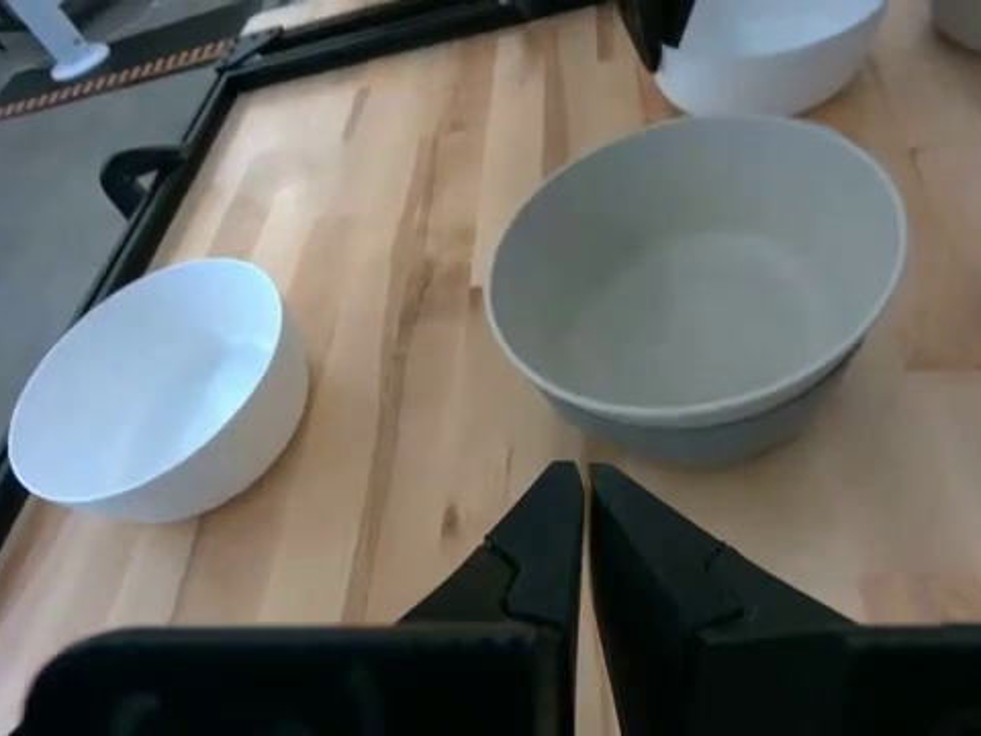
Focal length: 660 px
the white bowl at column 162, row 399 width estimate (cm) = 15.5
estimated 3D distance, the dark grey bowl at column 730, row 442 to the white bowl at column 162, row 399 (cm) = 34.0
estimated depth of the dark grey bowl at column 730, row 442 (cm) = 27.3
